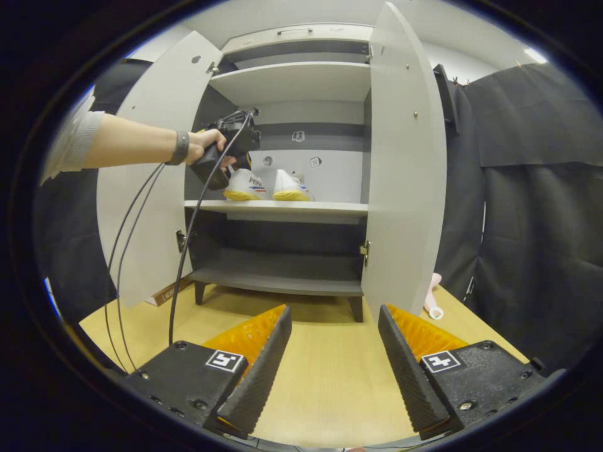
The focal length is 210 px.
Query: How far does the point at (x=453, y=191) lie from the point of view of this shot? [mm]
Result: Its depth is about 773mm.
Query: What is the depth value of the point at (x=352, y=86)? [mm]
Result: Roughly 478mm.
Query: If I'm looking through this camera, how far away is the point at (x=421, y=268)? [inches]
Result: About 6.2in.
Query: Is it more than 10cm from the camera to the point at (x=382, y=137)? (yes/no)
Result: Yes
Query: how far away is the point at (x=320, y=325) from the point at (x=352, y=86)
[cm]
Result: Straight line: 79.2cm.
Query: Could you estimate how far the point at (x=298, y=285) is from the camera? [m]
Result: I'd say 0.430m.
